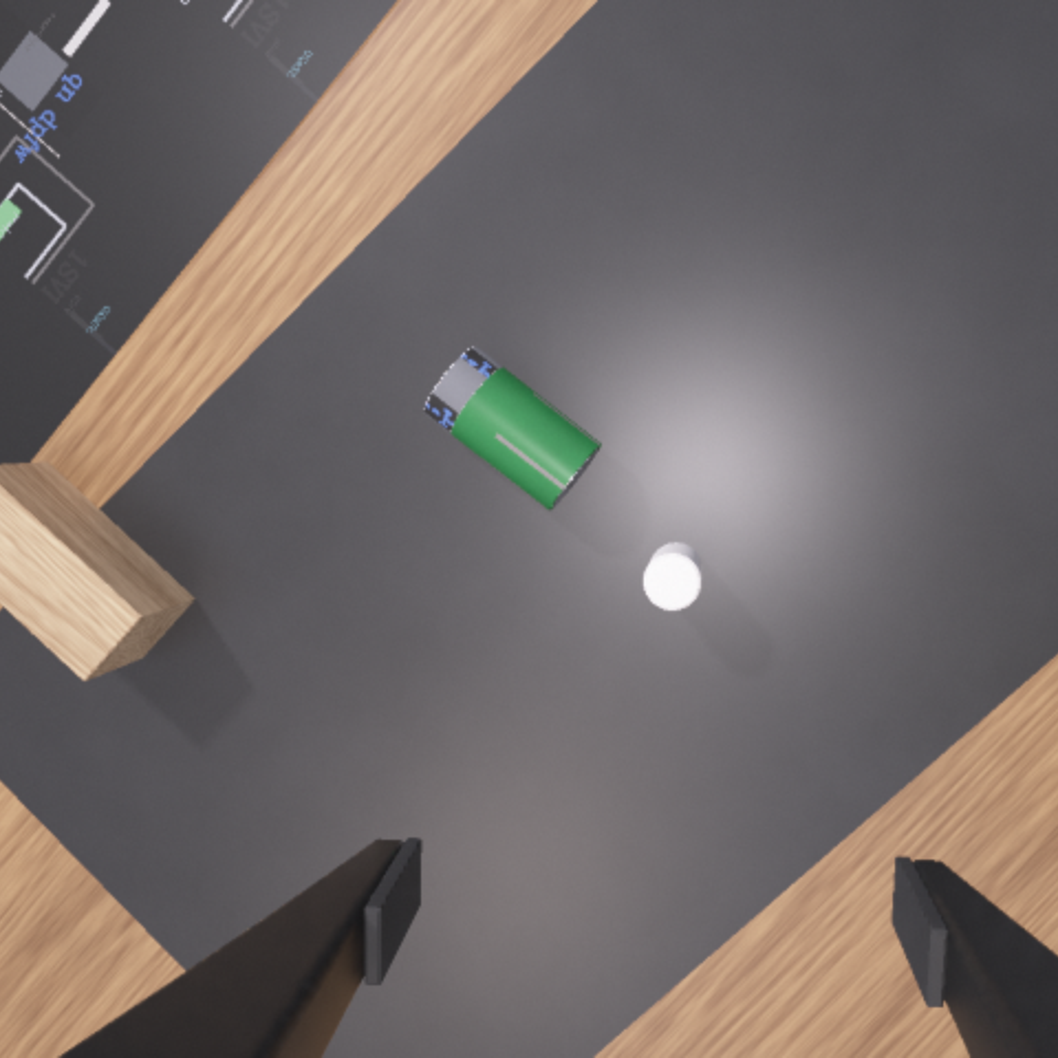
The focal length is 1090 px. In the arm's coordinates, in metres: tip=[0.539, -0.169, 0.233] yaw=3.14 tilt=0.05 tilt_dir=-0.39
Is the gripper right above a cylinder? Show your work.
Cylinder: at (673, 576)
Spot straight below the gripper: (696, 592)
Gap right in the picture ≈ -0.008 m
Gap up in the picture ≈ 0.006 m
Picture right, in the arm's axes = (cos(yaw), sin(yaw)) = (cos(3.14), sin(3.14)) = (-1.000, 0.002)
Picture up, in the arm's axes = (-sin(yaw), cos(yaw)) = (-0.002, -1.000)
Move = gap right × picture right + gap up × picture up = -0.008 × (-1.000, 0.002) + 0.006 × (-0.002, -1.000) = (0.008, -0.006) m
New position = tip + move = (0.539, -0.169) + (0.008, -0.006) = (0.547, -0.175) m
Distance to move = √(0.008² + (-0.006)²) = 0.010 m
Lined up (within 0.02 m)? 0.010 < 0.02, so yes
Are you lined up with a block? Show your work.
Block: at (60, 567)
Spot straight below the gripper: (696, 592)
Gap right in the picture ≈ -0.238 m
Gap up in the picture ≈ 0.000 m
Picture right, in the arm's axes = (cos(yaw), sin(yaw)) = (cos(3.14), sin(3.14)) = (-1.000, 0.002)
Picture up, in the arm's axes = (-sin(yaw), cos(yaw)) = (-0.002, -1.000)
Move = gap right × picture right + gap up × picture up = -0.238 × (-1.000, 0.002) + 0.000 × (-0.002, -1.000) = (0.238, 0.000) m
New position = tip + move = (0.539, -0.169) + (0.238, 0.000) = (0.777, -0.169) m
Distance to move = √(0.238² + 0.000²) = 0.238 m
Lined up (within 0.02 m)? 0.238 ≥ 0.02, so no
